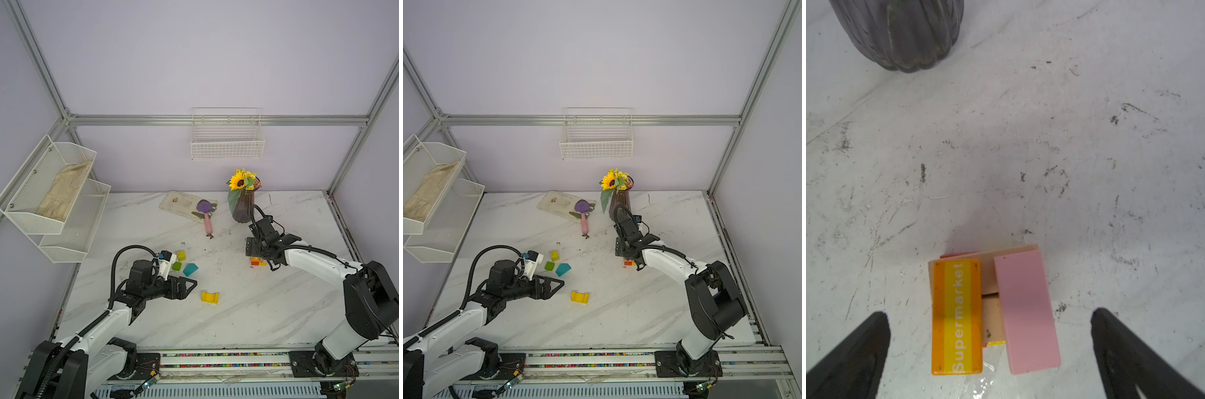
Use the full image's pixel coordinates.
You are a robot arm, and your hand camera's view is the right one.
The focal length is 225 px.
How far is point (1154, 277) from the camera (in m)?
0.177
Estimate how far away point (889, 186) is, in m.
0.187
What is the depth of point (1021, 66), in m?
0.206
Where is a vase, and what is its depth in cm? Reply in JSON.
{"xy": [900, 31], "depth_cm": 17.2}
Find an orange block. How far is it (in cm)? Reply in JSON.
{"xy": [957, 316], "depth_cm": 13.1}
